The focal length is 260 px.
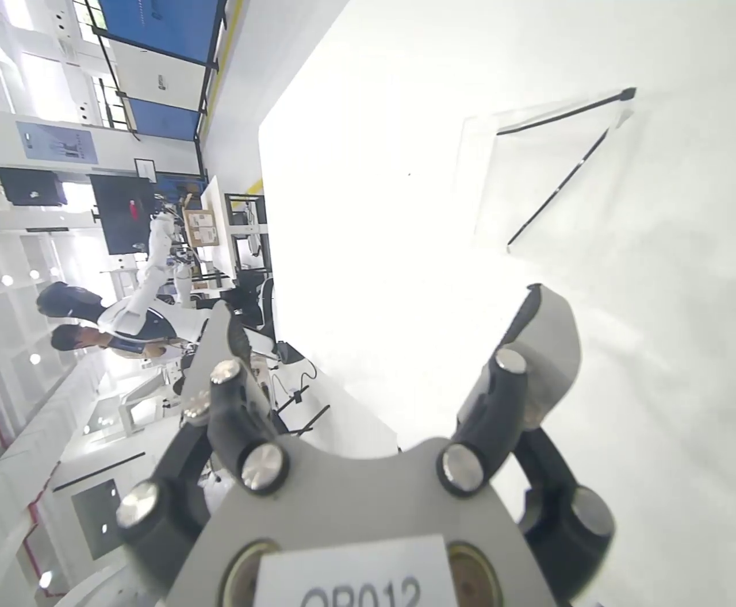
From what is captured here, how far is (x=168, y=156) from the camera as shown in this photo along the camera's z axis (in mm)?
3936

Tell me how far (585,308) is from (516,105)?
6.36 inches

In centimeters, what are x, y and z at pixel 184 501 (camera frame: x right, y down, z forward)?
(-5.2, 5.6, 6.6)

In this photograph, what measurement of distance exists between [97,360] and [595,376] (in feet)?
20.404

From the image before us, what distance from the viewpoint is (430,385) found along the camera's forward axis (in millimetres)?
324

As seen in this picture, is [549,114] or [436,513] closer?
[436,513]

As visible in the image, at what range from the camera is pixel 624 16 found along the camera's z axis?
0.474 feet

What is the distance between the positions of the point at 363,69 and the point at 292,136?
252 mm

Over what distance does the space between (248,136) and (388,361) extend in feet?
10.314

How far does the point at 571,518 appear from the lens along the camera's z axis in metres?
0.063

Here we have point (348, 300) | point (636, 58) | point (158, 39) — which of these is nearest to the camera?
point (636, 58)

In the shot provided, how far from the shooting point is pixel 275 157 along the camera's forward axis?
1.992ft

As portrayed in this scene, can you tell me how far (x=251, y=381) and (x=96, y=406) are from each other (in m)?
6.214

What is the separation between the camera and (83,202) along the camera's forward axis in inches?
138.07

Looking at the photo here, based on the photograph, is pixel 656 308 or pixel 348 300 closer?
pixel 656 308

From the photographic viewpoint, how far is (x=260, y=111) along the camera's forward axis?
2313 millimetres

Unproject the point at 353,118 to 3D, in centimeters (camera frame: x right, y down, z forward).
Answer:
(-4.5, -23.0, 35.4)

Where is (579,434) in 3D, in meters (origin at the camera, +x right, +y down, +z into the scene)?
(0.146, 0.113, 0.193)

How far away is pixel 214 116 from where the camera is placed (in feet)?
11.262

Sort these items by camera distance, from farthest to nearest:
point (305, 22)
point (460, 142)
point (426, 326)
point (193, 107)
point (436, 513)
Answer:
1. point (193, 107)
2. point (305, 22)
3. point (426, 326)
4. point (460, 142)
5. point (436, 513)

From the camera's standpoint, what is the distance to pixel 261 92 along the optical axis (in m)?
2.206

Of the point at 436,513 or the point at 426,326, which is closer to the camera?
the point at 436,513

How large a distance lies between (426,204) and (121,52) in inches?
165.64
